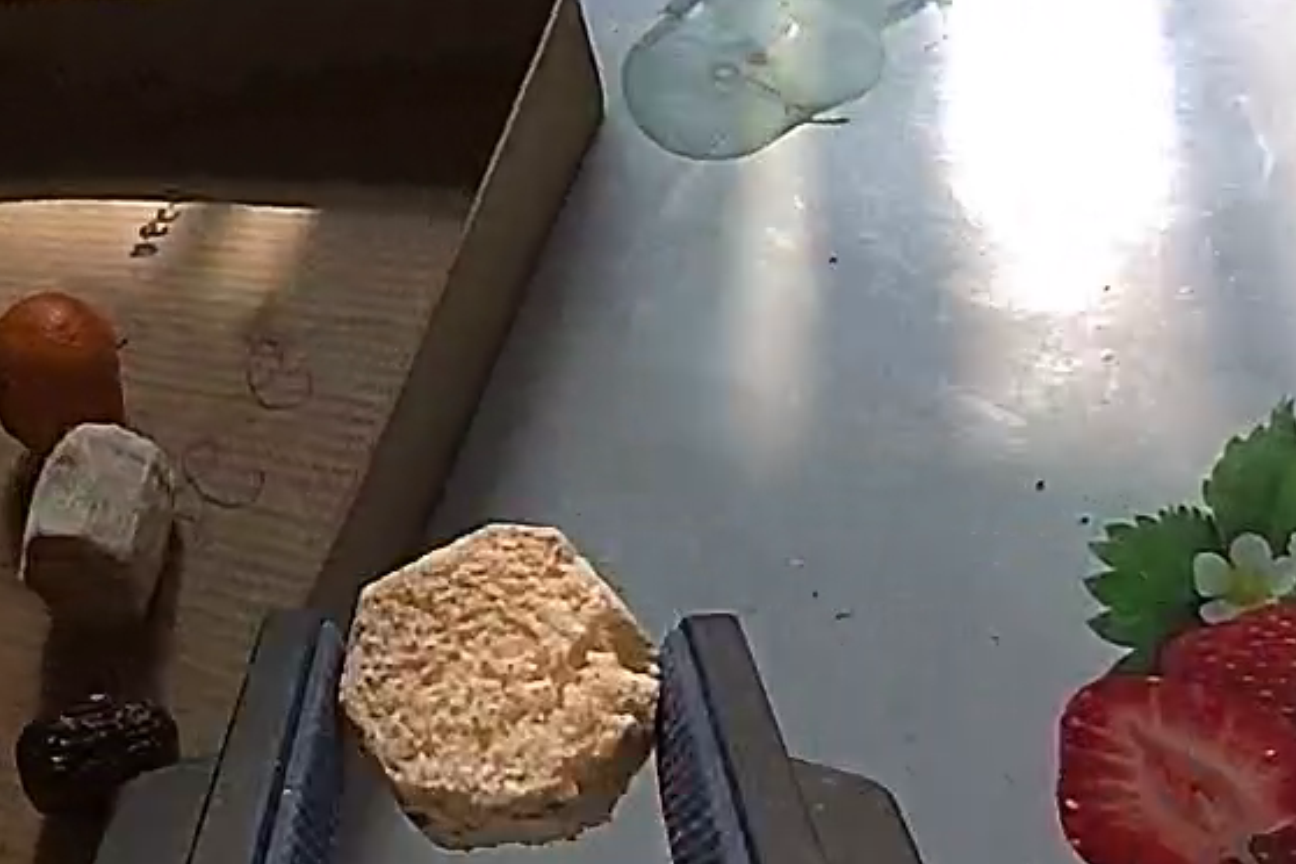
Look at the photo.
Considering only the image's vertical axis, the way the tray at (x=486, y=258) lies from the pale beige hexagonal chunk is up.
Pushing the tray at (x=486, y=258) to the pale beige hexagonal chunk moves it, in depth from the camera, closer
